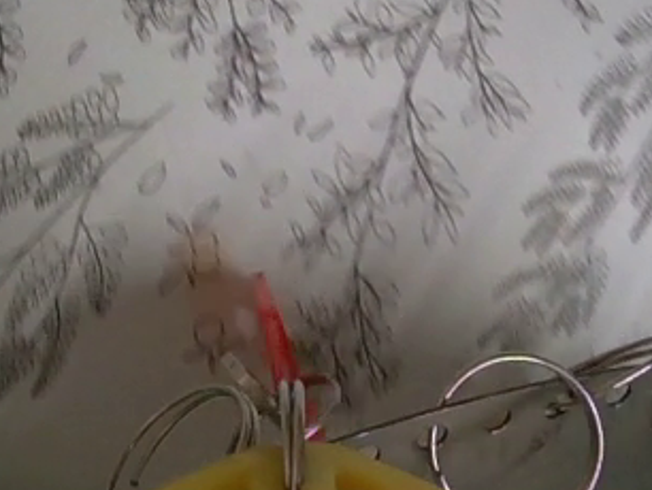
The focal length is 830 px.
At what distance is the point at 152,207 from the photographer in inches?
6.07

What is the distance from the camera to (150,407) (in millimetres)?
155

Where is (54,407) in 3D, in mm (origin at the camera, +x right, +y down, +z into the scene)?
(-49, 29, 150)

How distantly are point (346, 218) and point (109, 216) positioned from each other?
4.6 cm

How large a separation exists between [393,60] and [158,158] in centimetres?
5.1

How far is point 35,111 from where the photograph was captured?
14.8cm

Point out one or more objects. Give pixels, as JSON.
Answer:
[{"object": "keyring", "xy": [448, 442]}]

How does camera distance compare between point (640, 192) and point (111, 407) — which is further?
point (640, 192)

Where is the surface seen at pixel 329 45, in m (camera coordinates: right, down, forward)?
(0.000, -0.040, 0.163)

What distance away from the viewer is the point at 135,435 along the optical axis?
0.154 m

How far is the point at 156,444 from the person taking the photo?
15.5cm

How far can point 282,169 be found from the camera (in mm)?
161

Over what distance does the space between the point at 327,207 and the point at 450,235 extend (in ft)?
0.088

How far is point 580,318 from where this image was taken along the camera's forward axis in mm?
180

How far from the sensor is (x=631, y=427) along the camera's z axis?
0.172 meters

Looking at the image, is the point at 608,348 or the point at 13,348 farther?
the point at 608,348

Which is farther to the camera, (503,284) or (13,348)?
(503,284)

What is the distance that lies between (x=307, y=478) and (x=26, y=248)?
0.285 feet
